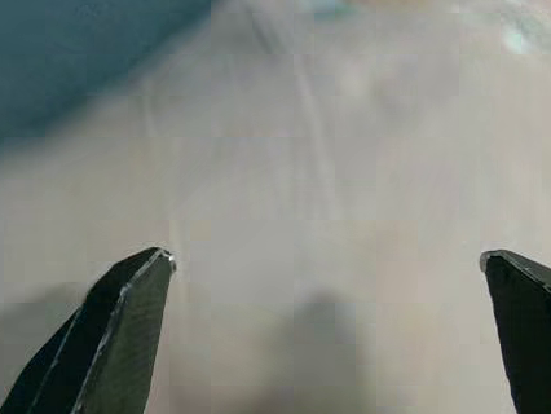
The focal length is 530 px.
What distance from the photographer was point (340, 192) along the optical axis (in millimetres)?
175

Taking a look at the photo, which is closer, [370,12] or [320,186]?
[320,186]

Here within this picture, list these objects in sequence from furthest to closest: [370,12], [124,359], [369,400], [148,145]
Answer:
[370,12]
[148,145]
[369,400]
[124,359]

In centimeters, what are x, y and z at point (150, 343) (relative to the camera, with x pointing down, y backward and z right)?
(2.5, -9.8, -2.3)

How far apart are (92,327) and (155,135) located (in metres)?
0.122

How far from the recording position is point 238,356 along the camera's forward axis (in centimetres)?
13.7

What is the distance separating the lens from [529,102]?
23.7cm

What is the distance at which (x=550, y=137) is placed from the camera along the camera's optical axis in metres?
0.227

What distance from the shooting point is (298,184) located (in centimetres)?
17.5

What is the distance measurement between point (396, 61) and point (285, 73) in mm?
55

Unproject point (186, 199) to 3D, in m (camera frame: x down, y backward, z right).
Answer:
(-0.002, -0.168, -0.028)

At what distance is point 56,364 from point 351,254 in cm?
9.9

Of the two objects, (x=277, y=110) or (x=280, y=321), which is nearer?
(x=280, y=321)

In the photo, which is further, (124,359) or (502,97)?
(502,97)

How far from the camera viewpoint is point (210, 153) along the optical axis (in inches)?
7.23

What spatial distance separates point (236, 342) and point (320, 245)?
40mm

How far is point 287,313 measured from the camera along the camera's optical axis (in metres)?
0.145

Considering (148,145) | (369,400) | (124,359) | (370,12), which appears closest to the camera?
(124,359)

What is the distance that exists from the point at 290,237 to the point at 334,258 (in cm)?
1.5

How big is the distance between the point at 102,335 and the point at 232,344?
0.209 ft

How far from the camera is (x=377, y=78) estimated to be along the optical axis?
0.224 metres

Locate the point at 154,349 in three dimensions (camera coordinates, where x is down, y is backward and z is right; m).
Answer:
(0.027, -0.102, -0.023)

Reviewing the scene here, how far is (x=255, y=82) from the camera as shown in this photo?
21.3 cm
